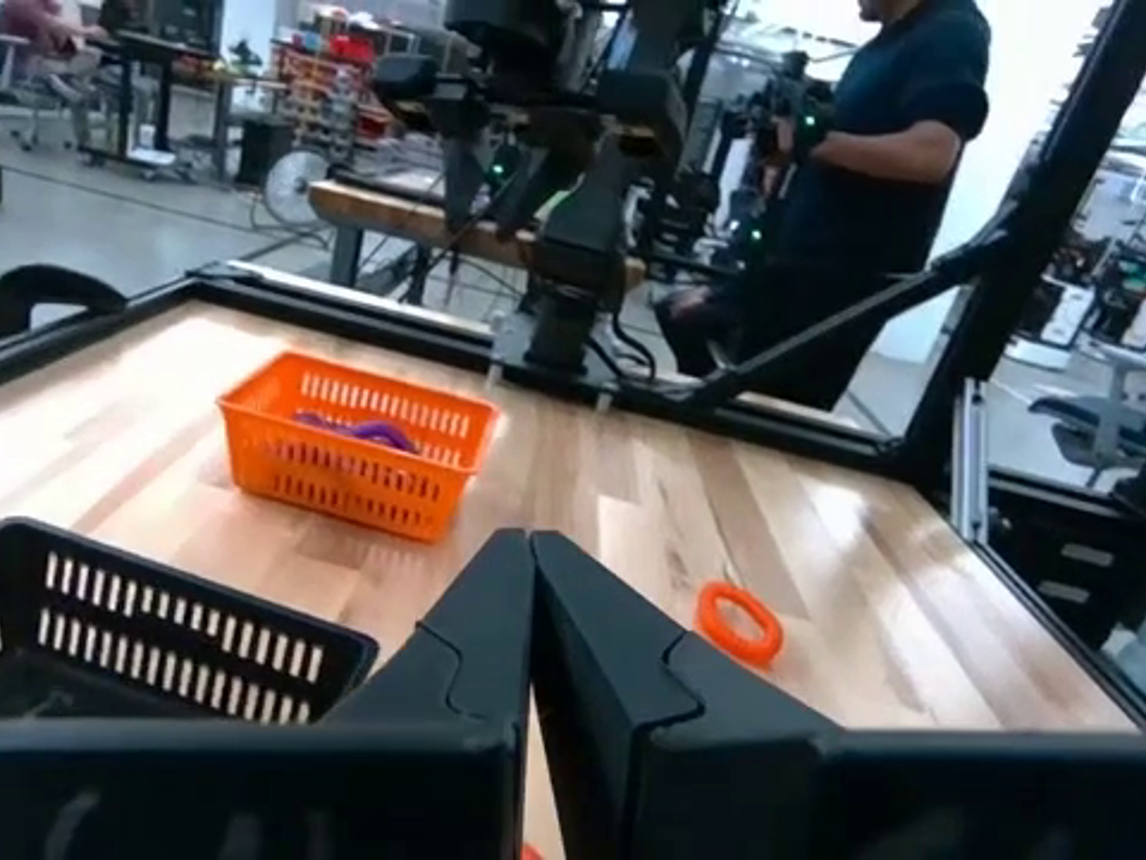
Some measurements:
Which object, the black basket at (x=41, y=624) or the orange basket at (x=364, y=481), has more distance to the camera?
the orange basket

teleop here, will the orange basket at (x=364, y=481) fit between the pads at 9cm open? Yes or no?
no

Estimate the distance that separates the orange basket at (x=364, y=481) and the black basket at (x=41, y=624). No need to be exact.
18cm

